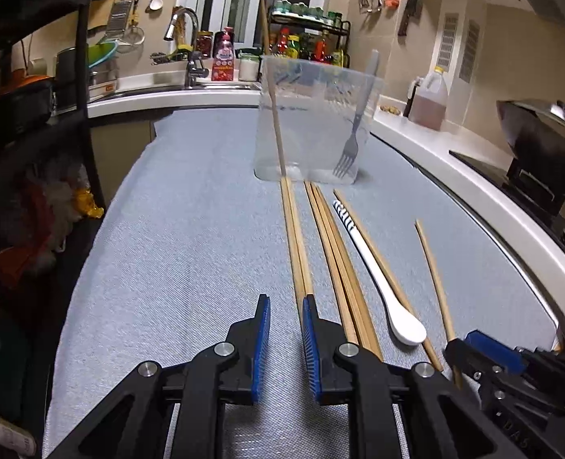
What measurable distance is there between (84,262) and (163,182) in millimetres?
518

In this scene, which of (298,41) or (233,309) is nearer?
(233,309)

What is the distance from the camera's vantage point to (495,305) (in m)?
0.179

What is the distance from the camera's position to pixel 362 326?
153 mm

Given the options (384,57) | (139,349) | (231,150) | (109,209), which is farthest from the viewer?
(384,57)

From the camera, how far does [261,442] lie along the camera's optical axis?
0.091 metres

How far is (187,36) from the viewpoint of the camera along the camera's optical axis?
905mm

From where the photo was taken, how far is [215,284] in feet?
0.565

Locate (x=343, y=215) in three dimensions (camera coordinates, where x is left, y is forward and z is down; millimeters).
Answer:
(-65, 262, -16)

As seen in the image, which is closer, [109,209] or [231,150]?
[109,209]

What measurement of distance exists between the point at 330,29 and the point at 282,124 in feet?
3.598

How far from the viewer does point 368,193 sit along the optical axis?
1.061ft

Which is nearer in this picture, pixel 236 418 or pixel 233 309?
pixel 236 418

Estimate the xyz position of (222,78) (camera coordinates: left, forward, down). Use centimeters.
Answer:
(28.8, 101.4, -72.0)

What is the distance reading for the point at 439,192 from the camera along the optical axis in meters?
0.368

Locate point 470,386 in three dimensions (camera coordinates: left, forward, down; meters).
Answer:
(-0.135, 0.114, 0.112)

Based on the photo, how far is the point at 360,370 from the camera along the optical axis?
0.209 feet

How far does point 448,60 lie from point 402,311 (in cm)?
106.7

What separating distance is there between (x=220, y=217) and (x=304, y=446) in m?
0.203

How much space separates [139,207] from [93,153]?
64.4 cm

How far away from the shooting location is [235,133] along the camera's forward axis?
1.523 ft

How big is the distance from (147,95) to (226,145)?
48.0 cm

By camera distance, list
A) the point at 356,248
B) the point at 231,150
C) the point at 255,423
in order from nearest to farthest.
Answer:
the point at 255,423
the point at 356,248
the point at 231,150
